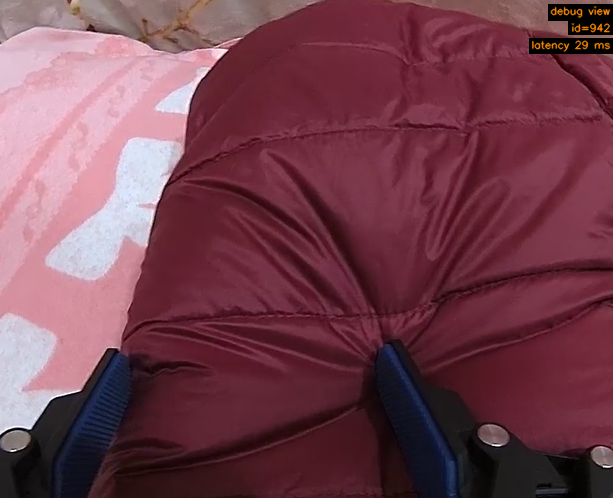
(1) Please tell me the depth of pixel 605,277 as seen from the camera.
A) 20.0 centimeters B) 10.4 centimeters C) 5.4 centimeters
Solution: B) 10.4 centimeters
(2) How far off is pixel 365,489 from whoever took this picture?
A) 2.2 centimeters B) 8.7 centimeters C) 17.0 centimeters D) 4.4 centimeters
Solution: B) 8.7 centimeters
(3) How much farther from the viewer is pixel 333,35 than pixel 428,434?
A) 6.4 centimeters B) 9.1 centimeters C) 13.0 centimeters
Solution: B) 9.1 centimeters
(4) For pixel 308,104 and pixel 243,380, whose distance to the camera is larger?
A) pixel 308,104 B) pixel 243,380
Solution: A) pixel 308,104
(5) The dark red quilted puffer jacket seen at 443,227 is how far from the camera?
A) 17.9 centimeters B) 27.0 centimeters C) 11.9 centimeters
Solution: C) 11.9 centimeters
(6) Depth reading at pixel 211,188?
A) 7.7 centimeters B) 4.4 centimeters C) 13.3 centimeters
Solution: C) 13.3 centimeters
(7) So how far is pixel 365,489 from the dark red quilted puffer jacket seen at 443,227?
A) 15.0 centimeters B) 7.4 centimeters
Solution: B) 7.4 centimeters
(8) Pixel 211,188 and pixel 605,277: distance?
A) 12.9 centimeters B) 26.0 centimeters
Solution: A) 12.9 centimeters
